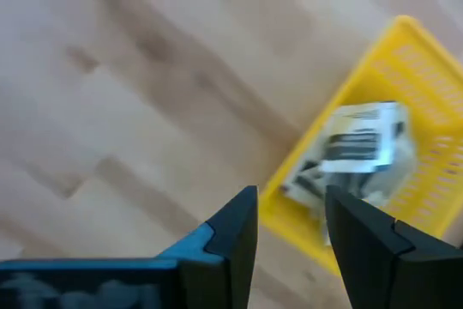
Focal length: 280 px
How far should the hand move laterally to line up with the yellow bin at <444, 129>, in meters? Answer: 0.128 meters to the right
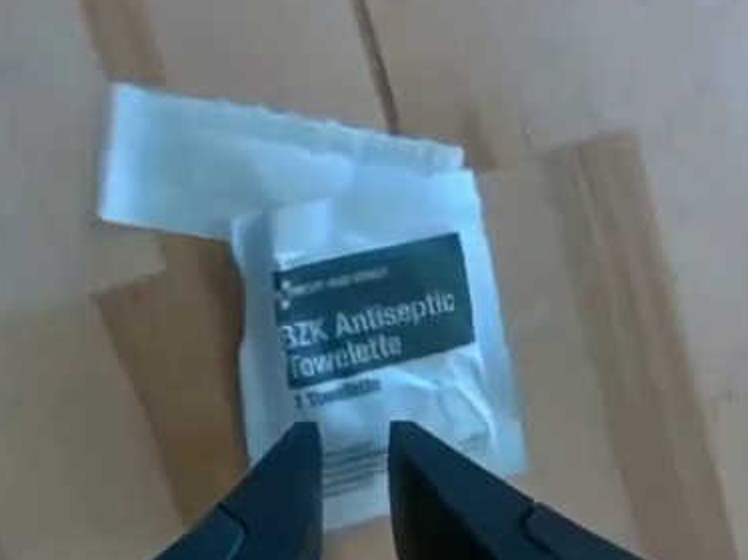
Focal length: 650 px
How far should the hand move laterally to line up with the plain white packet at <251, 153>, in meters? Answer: 0.020 meters to the left
